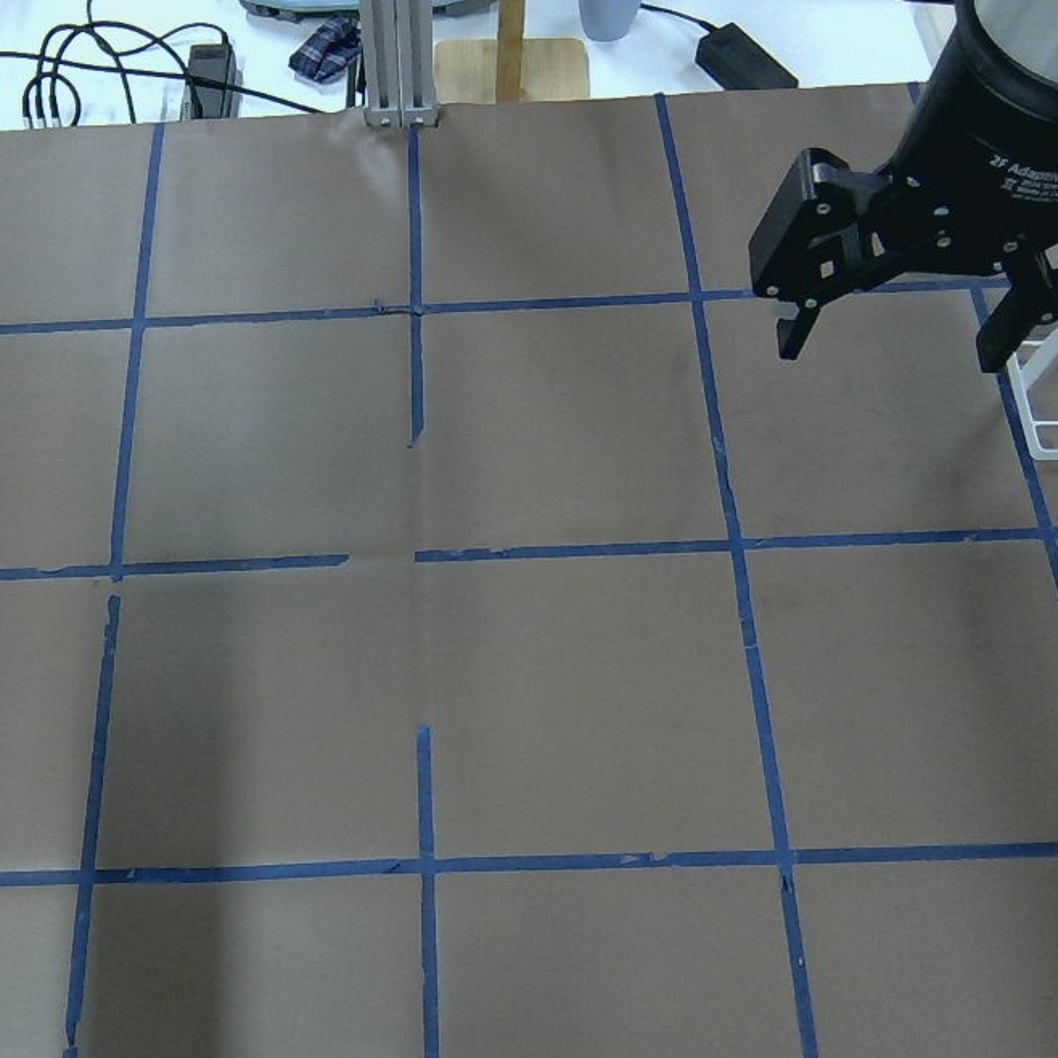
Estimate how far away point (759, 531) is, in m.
0.88
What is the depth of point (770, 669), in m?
0.83
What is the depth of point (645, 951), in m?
0.75
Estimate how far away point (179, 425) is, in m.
0.95
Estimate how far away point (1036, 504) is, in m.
0.87
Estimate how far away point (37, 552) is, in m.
0.91
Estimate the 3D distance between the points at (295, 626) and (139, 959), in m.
0.26
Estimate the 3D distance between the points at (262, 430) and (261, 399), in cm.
3.0
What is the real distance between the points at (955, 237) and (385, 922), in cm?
54.7
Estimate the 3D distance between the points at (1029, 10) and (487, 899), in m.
0.60
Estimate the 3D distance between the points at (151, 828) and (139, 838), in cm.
1.1
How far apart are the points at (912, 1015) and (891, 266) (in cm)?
51.4
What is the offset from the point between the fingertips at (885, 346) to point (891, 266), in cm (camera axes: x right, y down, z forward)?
-2.8, -1.8, -7.1
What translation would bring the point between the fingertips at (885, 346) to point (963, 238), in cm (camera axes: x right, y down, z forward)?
-0.5, -2.6, -8.2
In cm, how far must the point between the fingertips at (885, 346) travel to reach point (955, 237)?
9.4
